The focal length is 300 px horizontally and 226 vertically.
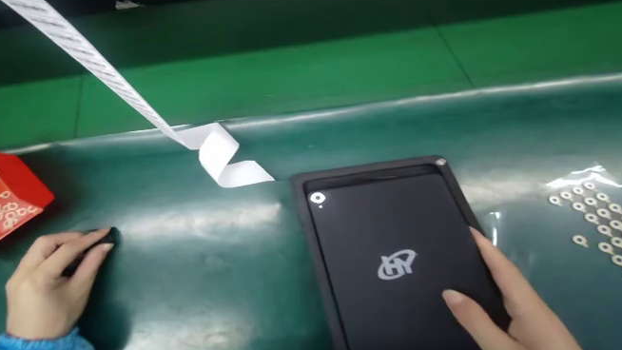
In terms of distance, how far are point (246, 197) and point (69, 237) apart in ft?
0.603

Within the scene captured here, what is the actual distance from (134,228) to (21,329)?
0.417ft

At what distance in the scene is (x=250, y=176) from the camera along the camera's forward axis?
1.020 feet

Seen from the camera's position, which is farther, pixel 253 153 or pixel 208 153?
pixel 253 153

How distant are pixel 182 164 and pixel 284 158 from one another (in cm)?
12.0

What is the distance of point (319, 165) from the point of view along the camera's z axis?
0.342 m

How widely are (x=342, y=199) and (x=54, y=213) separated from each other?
0.326 metres

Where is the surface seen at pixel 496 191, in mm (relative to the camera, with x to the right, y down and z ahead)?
(183, 18, 348)

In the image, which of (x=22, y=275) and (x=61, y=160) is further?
(x=61, y=160)

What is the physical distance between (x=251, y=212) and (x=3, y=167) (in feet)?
0.910

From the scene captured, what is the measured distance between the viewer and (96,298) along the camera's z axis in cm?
30.7

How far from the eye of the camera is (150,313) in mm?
307

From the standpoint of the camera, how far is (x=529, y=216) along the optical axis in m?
0.343

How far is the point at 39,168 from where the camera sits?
0.330 metres

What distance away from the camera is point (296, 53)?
0.380 m

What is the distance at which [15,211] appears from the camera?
1.033ft

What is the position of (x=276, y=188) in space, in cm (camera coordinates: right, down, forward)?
(-3.9, 1.9, 33.5)

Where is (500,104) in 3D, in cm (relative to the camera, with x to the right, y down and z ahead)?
(20.6, -10.5, 35.5)

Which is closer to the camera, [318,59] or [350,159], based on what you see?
[350,159]

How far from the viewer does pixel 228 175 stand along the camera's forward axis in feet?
1.006

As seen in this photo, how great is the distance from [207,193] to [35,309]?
0.188 metres
